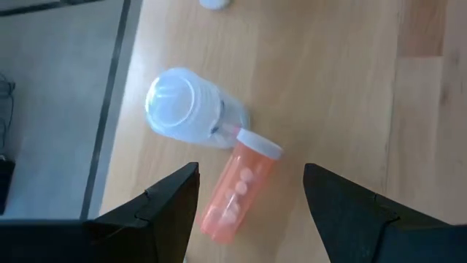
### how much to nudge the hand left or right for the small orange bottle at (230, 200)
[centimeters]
About 1.3 centimeters to the left.

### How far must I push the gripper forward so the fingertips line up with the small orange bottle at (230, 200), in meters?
Around 0.020 meters forward.

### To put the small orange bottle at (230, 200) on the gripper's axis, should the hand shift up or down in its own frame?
You'd move down.

